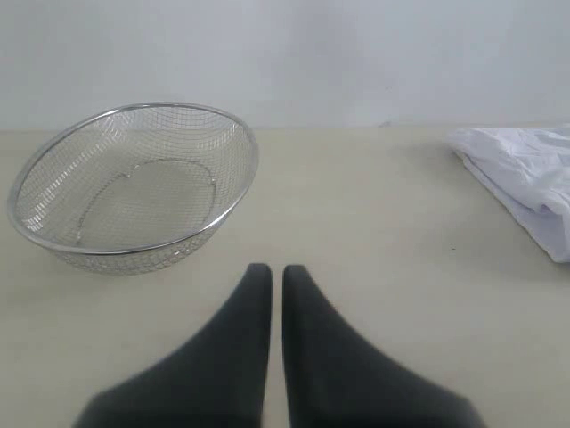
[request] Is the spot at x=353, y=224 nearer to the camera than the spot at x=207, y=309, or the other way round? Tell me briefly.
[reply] The spot at x=207, y=309, I think.
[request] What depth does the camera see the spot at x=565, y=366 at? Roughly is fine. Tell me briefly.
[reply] Around 0.34 m.
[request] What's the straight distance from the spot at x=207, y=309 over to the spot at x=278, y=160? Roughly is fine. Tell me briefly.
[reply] The distance is about 0.29 m.
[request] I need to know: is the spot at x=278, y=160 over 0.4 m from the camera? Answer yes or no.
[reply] yes
